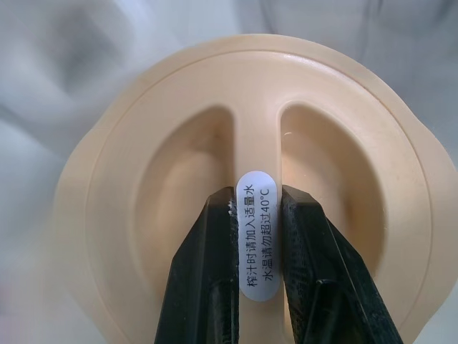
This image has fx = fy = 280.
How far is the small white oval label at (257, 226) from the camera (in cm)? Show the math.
Physical size ≈ 4.0 cm
Edges: (256, 171), (260, 301)
Apparent size = √((260 − 256)² + (301 − 171)²) = 130 px
Distance = focal length × physical size / apparent size = 280 × 4.0 / 130 = 8.6 cm
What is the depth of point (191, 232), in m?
0.07
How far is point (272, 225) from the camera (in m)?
0.09
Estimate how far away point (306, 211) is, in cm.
7.5
